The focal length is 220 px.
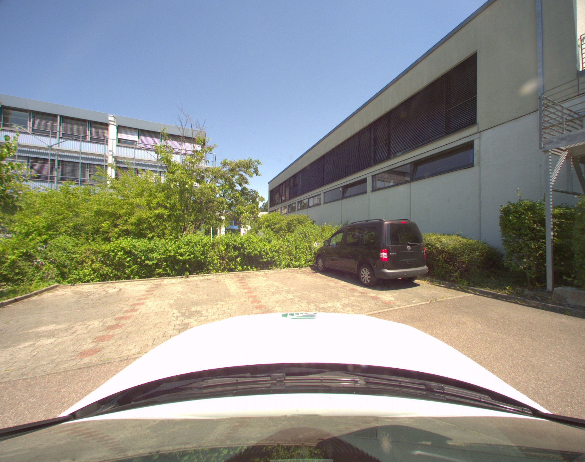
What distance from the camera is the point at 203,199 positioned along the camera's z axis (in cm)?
1036

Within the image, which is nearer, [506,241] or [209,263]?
[506,241]

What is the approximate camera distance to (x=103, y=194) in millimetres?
7624

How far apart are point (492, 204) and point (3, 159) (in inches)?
508

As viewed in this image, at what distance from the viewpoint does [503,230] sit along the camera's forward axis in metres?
5.31

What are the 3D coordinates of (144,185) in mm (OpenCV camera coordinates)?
(-5754, -1653, 8301)

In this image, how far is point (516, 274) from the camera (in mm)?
5715

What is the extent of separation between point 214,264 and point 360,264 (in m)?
5.32

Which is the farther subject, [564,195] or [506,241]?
[564,195]

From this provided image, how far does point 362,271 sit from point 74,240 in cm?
894

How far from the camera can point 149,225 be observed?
25.8ft

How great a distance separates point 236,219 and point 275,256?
3495 mm

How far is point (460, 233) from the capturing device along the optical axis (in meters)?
8.35

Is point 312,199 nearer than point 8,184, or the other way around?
point 8,184

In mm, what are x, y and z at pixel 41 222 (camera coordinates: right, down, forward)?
(-8580, -240, 7363)

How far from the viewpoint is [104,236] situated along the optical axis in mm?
7417

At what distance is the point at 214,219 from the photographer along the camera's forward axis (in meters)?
11.0

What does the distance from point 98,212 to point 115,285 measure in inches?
134

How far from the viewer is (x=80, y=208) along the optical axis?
7971 mm

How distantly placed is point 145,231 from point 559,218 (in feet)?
38.7

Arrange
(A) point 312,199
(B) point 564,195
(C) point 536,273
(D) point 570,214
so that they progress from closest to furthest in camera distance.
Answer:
(D) point 570,214 < (C) point 536,273 < (B) point 564,195 < (A) point 312,199

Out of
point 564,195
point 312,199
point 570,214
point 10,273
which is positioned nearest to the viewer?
point 570,214

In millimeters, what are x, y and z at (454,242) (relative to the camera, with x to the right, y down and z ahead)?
(4476, 367, 6193)
